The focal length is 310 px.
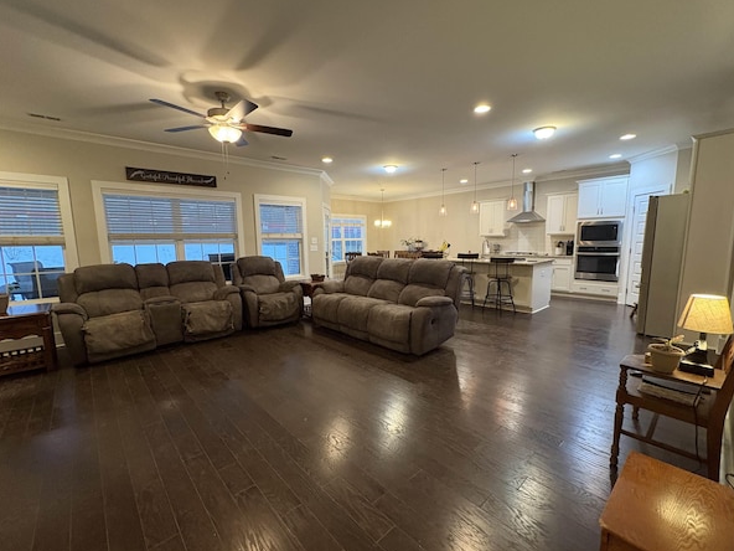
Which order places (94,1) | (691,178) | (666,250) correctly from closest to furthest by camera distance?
(94,1)
(691,178)
(666,250)

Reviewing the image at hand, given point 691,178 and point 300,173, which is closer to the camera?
point 691,178

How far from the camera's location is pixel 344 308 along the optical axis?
170 inches

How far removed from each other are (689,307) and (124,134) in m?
6.09

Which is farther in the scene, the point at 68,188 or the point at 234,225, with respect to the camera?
the point at 234,225

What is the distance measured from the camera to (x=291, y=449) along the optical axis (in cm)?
205

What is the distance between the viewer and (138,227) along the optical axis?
4.74 meters

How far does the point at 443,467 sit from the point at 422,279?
2.63m

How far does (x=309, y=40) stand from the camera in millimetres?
2259

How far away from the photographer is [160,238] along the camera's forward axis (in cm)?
493

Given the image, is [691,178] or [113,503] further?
[691,178]

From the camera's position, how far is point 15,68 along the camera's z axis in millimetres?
2570

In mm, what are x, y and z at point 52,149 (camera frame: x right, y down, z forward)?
(-3969, -1589, 3996)

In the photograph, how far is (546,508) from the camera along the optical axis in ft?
5.17

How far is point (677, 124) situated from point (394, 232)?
7615 mm

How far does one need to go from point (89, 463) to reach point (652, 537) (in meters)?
2.83

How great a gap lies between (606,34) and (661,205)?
9.73ft

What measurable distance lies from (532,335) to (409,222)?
6.73 meters

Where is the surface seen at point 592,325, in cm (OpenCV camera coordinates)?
(345, 77, 476)

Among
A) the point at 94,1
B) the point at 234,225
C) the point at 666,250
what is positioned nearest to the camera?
the point at 94,1

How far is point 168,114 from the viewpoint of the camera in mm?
3606

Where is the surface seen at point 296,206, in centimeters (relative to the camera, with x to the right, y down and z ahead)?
(-142, -139, 636)

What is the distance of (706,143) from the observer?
10.8 feet
